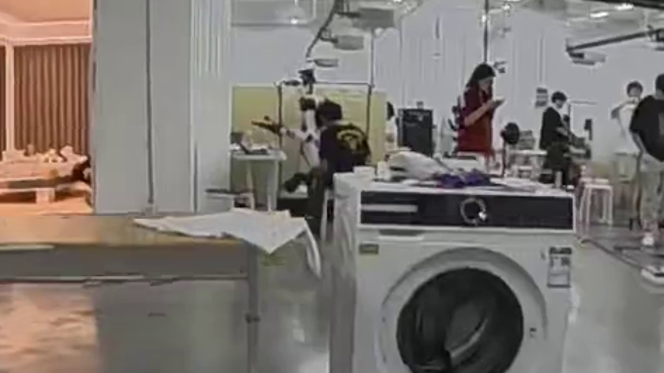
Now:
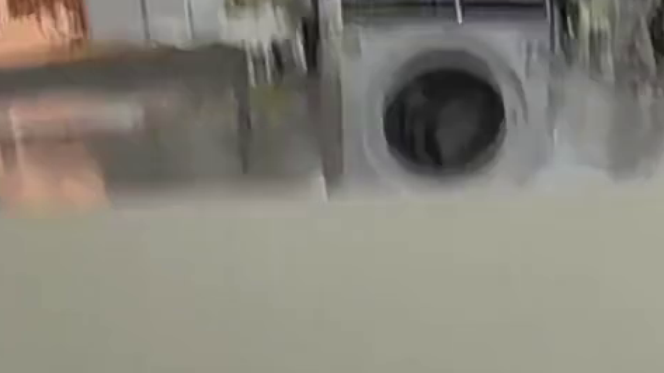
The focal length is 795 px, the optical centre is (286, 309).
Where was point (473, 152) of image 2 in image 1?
[486, 354]
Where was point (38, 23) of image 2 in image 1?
[43, 156]
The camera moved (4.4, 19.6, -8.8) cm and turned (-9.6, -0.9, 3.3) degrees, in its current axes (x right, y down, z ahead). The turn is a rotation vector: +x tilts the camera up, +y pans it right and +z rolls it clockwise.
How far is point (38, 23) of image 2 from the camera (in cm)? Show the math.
Same point in image 1: (43, 156)
Lens distortion: too large to triangulate
Depth by eye ≈ 671.8 cm
